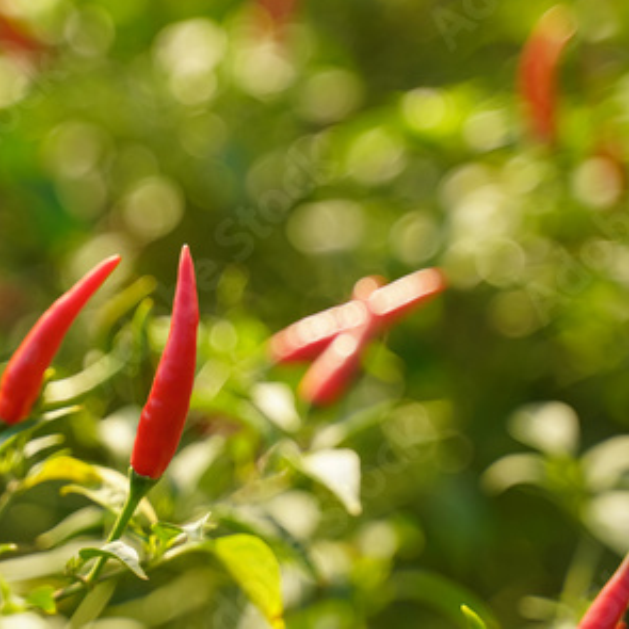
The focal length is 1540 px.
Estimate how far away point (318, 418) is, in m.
0.415
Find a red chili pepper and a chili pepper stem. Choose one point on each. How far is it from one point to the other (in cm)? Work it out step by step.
Red chili pepper: pixel (169, 382), depth ≈ 32.5 cm
Chili pepper stem: pixel (124, 517), depth ≈ 32.7 cm
Gap in the image plane ≈ 3.0 cm
Depth gap = 32.7 - 32.5 = 0.2 cm
Total distance = sqrt(gap in the image plane^2 + depth gap^2) = sqrt(3.0^2 + 0.2^2) = 3.0 cm
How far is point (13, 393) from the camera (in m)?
0.351
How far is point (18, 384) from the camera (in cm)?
35.0
